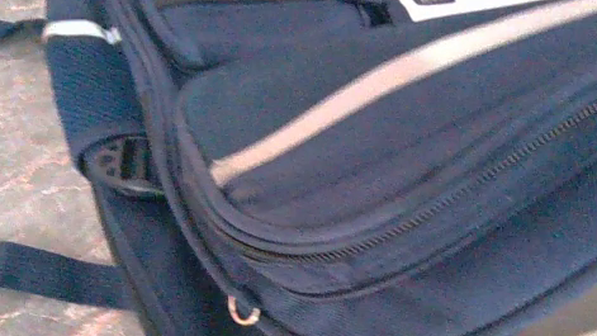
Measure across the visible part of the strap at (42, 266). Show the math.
True size ≈ 2.4 cm
Edges: (39, 295), (45, 251)
Size in the image = √((45 − 39)² + (295 − 251)²) = 44 px
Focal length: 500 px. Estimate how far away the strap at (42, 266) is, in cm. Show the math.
Distance from the camera = focal length × true size ÷ size in the image = 500 × 2.4 ÷ 44 = 27.3 cm
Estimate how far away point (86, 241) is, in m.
0.295
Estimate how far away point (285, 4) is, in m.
0.262
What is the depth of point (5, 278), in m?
0.271
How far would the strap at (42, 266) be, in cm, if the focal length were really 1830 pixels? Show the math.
Distance from the camera = focal length × true size ÷ size in the image = 1830 × 2.4 ÷ 44 = 99.8 cm
